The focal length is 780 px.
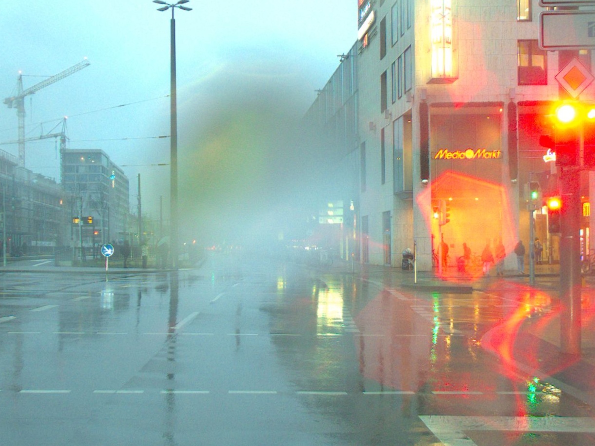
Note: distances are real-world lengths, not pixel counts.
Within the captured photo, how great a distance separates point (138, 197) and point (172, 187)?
6225 mm

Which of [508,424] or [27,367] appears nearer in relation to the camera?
[508,424]

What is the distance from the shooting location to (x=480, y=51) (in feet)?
36.4

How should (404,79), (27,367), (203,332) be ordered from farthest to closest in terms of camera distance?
(404,79) > (203,332) > (27,367)

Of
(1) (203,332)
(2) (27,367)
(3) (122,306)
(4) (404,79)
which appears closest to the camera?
(2) (27,367)

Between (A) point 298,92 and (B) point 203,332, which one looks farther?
(A) point 298,92

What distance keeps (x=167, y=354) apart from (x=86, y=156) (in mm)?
29663

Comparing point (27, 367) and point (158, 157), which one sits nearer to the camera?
point (27, 367)

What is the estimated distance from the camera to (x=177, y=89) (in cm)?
4563

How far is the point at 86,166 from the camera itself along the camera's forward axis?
3857 cm

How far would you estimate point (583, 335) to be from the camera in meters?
12.8

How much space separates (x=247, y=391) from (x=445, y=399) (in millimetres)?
1966

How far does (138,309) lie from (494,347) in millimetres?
29857

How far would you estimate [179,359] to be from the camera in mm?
9968

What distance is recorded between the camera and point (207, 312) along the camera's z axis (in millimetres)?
16445

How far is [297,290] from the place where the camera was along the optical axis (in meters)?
57.0

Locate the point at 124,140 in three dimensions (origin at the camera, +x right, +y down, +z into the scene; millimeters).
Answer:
(-10097, -4580, 45450)

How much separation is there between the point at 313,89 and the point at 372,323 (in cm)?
1676

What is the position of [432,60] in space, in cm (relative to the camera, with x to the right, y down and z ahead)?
(189, -218, 1118)

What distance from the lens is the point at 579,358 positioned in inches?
412

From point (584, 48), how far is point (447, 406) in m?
5.69

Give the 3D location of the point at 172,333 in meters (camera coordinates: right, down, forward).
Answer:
(-2.05, 1.72, 12.72)

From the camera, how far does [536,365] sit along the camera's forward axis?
992cm
